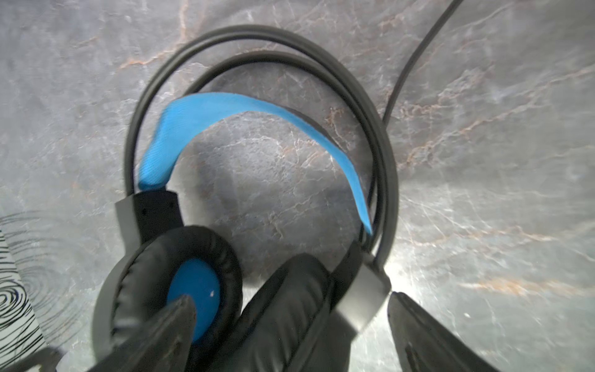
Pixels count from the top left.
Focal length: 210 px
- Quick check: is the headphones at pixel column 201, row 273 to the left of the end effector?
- Yes.
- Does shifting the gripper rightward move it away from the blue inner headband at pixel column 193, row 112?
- Yes.
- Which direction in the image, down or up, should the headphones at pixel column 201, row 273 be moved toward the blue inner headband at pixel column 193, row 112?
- Up.
